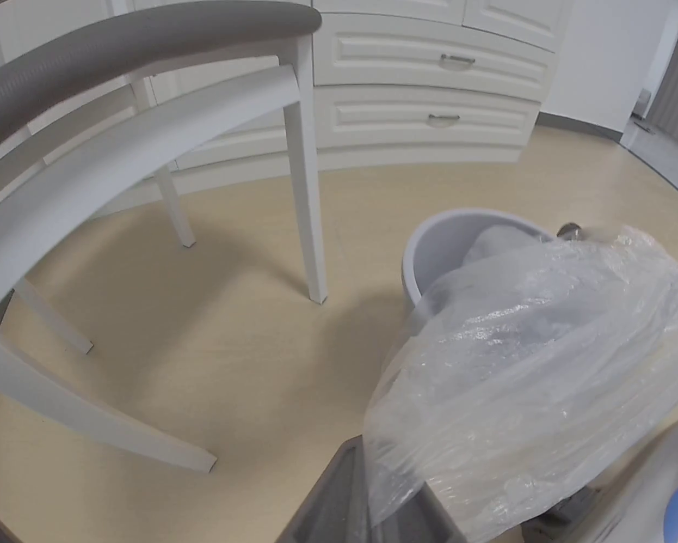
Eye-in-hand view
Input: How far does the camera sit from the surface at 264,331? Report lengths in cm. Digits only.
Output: 47.9
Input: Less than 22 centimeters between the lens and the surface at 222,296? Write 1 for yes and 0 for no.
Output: 0
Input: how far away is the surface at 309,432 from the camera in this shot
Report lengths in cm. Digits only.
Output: 36.4
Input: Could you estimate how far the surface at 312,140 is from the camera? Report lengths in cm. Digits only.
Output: 31.6
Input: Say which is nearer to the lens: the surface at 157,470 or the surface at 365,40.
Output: surface at 157,470
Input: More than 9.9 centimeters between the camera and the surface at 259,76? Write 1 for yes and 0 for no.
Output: 1
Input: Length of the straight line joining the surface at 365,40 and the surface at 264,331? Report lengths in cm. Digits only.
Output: 71.5
